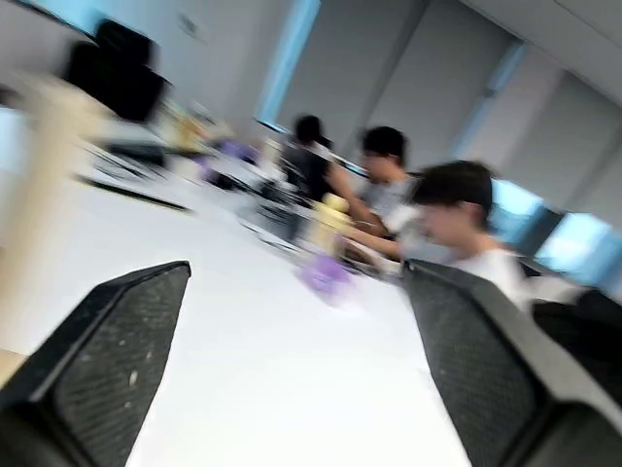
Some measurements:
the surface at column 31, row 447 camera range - 4.5 cm
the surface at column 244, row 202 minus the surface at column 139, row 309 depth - 82.3 cm
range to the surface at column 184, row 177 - 84.3 cm
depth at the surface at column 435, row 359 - 7.8 cm
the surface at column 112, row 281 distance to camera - 7.0 cm
